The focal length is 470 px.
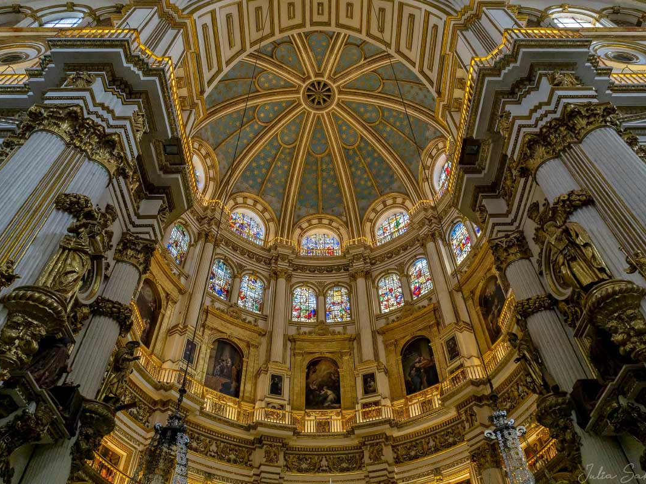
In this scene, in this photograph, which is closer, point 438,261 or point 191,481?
point 191,481

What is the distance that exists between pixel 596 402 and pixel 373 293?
54.8 feet

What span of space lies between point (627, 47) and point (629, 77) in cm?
428

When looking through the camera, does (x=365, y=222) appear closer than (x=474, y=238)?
No

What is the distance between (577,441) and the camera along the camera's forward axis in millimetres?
9069

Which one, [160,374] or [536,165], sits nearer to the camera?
[536,165]

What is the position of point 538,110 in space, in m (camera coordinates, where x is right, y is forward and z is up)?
(5.32, 11.45, 3.25)

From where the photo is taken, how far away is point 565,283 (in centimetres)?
951

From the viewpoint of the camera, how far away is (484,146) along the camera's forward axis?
543 inches

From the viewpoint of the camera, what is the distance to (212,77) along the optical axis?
18110 mm

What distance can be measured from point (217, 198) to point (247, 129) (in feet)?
16.7

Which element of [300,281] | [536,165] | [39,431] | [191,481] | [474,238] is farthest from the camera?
[300,281]

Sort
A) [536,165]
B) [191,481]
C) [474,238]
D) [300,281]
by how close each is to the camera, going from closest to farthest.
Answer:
[536,165] < [191,481] < [474,238] < [300,281]

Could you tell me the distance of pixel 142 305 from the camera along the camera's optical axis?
1874 centimetres

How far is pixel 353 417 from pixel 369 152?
1655 cm

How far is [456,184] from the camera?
14.8m

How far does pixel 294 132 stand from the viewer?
97.8 ft

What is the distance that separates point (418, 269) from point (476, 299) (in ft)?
15.7

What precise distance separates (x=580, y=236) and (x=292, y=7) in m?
17.5

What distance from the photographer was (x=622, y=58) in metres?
16.3

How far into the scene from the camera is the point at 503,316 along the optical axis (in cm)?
1755

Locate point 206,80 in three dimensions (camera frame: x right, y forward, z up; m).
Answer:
(-4.34, 17.55, 6.05)

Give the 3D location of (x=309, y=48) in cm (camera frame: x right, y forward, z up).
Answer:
(-79, 2688, 1114)
